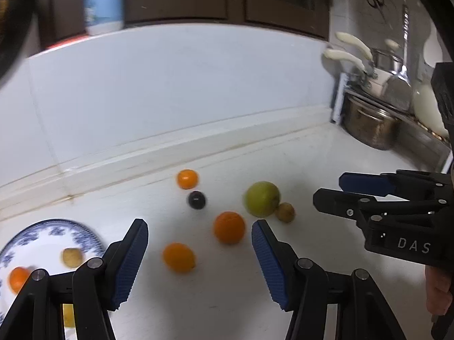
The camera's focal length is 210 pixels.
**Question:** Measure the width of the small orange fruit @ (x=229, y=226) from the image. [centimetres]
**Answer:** 3.7 centimetres.

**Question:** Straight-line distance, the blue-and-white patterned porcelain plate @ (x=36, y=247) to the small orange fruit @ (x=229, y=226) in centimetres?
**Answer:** 27.9 centimetres.

